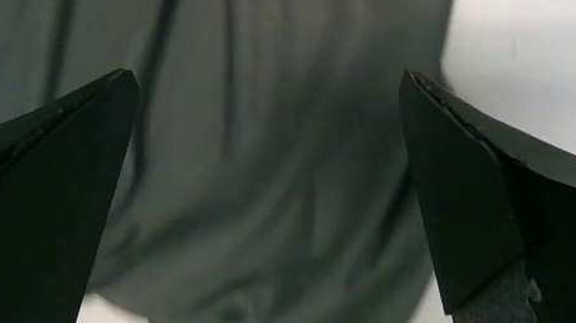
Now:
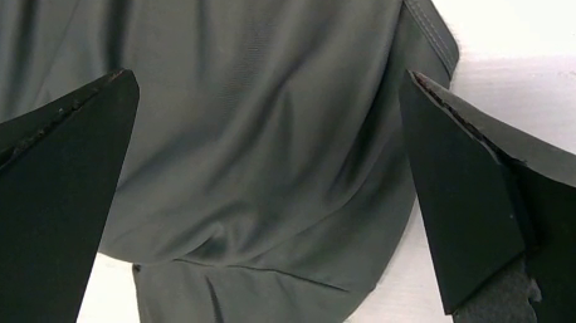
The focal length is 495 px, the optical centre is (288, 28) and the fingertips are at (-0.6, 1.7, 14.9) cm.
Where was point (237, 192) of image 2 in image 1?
[257, 264]
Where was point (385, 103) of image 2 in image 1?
[410, 189]
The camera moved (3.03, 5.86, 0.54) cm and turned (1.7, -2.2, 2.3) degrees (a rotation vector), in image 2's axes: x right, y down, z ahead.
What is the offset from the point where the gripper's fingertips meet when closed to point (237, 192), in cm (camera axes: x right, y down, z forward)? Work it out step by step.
Same point in image 1: (257, 264)
Lens distortion: small
Without the rotation = (257, 264) rotated by (-1.7, 2.2, -2.3) degrees = (286, 283)
Parallax in y = 283 − 192 = 91 px
Pixels from centre = 283 − 28 = 255 px
Depth = (focal length × move down − pixels from centre × move ahead) ÷ parallax = (495 × 5.86 − 255 × 0.54) ÷ 91 = (2900.7 − 137.7) ÷ 91 = 2763 ÷ 91 = 30.4 cm
Right of the camera = (x − centre x) × depth ÷ focal length = (237 − 288) × 30.4 ÷ 495 = -3.1 cm
Down from the camera = (y − centre y) × depth ÷ focal length = (192 − 28) × 30.4 ÷ 495 = 10.1 cm
From the fingertips = (right, down, depth) − fingertips = (-3.1, 10.1, 30.4) − (-0.6, 1.7, 14.9) = (-2.5, 8.4, 15.5) cm
Is that point where the fingertips would close? no
